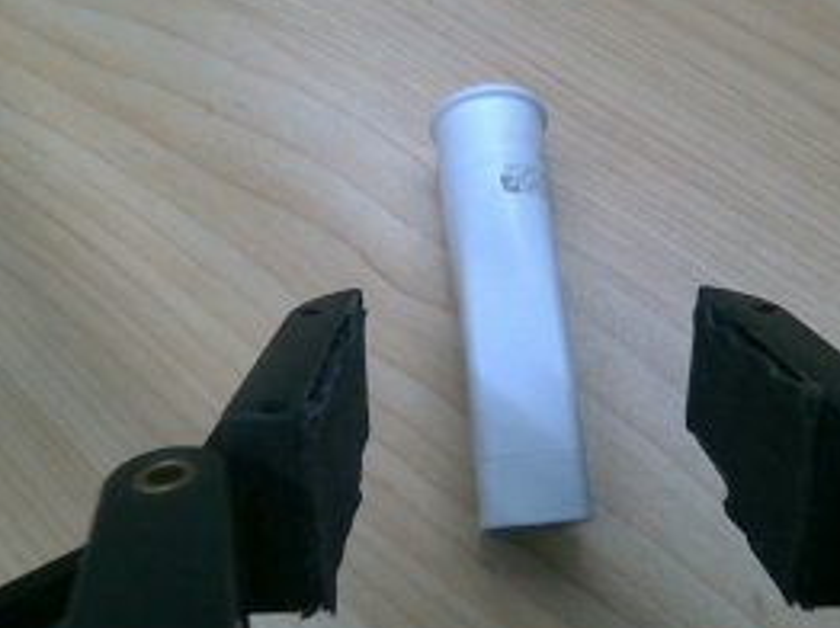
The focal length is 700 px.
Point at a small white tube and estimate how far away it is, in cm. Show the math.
Location: (514, 305)
Edges: (485, 84), (536, 523)
Apparent span = sqrt((536 - 485)^2 + (523 - 84)^2) = 442 px
True span: about 8.8 cm
Depth = focal length * true span / apparent span = 700 * 8.8 / 442 = 13.9 cm
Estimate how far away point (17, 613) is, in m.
0.061
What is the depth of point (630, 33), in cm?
18.7
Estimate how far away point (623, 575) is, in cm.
13.4
